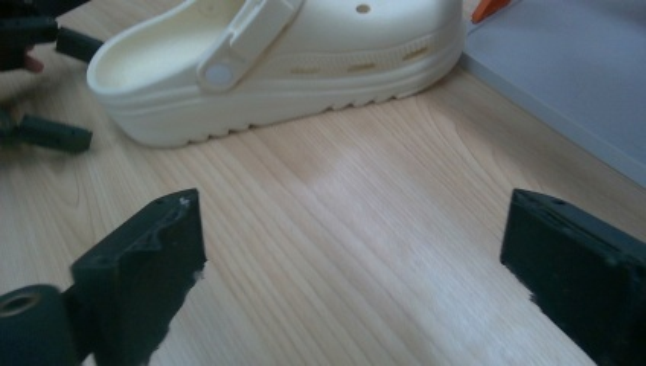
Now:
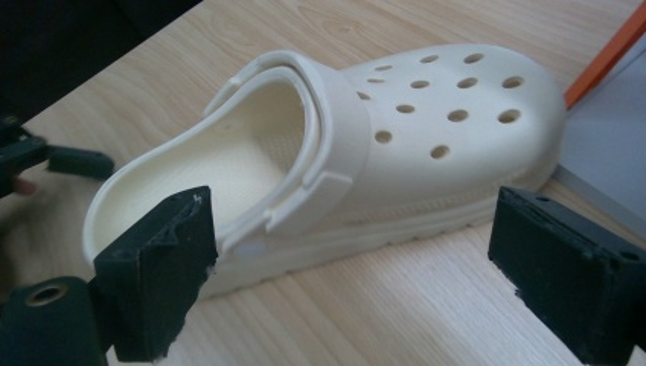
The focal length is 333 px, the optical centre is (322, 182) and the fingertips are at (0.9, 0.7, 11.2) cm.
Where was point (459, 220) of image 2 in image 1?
[385, 86]
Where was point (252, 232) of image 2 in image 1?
[219, 51]
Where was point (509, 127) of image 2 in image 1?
out of view
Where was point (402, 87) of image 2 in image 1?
out of view
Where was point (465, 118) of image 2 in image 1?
out of view
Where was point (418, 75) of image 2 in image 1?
out of view
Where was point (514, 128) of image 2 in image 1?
out of view
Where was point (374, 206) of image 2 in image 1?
[314, 51]
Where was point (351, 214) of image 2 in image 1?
[295, 57]
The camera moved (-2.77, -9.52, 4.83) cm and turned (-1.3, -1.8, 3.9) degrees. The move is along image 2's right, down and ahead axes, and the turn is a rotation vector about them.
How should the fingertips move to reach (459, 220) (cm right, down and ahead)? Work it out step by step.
Same point in image 1: (385, 86)
Lens distortion: small
Without the rotation = (385, 86) rotated by (1.3, 1.8, -3.9) degrees = (389, 73)
Parallax in y = 73 - 220 = -147 px
Pixels from centre = 73 - 182 = -109 px
Depth = (focal length · move down - pixels from centre · move ahead) / parallax = (333 · (-9.52) - (-109) · 4.83) / (-147) = (-3170.16 - (-526.47)) / (-147) = -2643.69 / (-147) = 18.0 cm
Right of the camera = (x - centre x) · depth / focal length = (459 - 322) · 18.0 / 333 = 7.4 cm
Down from the camera = (y - centre y) · depth / focal length = (220 - 182) · 18.0 / 333 = 2.1 cm
From the fingertips = (right, down, depth) - fingertips = (7.4, 2.1, 18.0) - (0.9, 0.7, 11.2) = (6.5, 1.4, 6.8) cm
Between the fingers? no
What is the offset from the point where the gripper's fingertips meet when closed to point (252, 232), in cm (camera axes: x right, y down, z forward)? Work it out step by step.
Same point in image 1: (219, 51)
Lens distortion: small
Without the rotation = (219, 51) rotated by (1.3, 1.8, -3.9) degrees = (221, 50)
Parallax in y = 50 - 232 = -182 px
Pixels from centre = 50 - 182 = -132 px
Depth = (focal length · move down - pixels from centre · move ahead) / parallax = (333 · (-9.52) - (-132) · 4.83) / (-182) = (-3170.16 - (-637.56)) / (-182) = -2532.6 / (-182) = 13.9 cm
Right of the camera = (x - centre x) · depth / focal length = (252 - 322) · 13.9 / 333 = -2.9 cm
Down from the camera = (y - centre y) · depth / focal length = (232 - 182) · 13.9 / 333 = 2.1 cm
From the fingertips = (right, down, depth) - fingertips = (-2.9, 2.1, 13.9) - (0.9, 0.7, 11.2) = (-3.8, 1.4, 2.7) cm
Between the fingers? no
